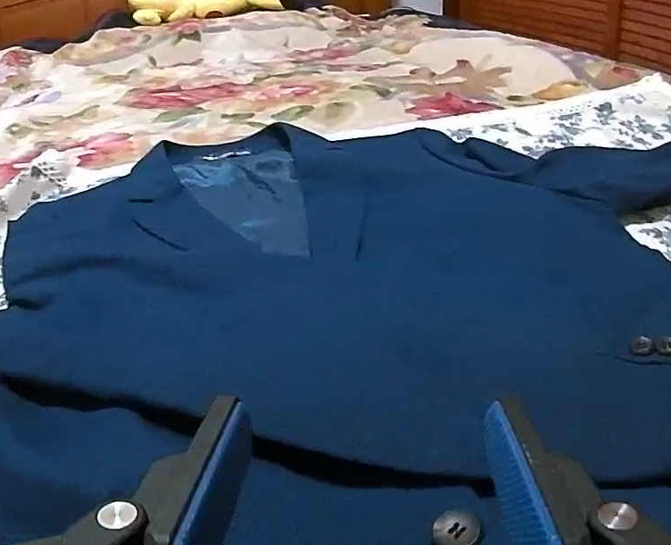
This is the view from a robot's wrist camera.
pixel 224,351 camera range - 27.6 centimetres
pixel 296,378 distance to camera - 25.9 centimetres
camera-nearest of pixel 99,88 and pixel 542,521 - Pixel 542,521
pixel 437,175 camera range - 46.2 centimetres
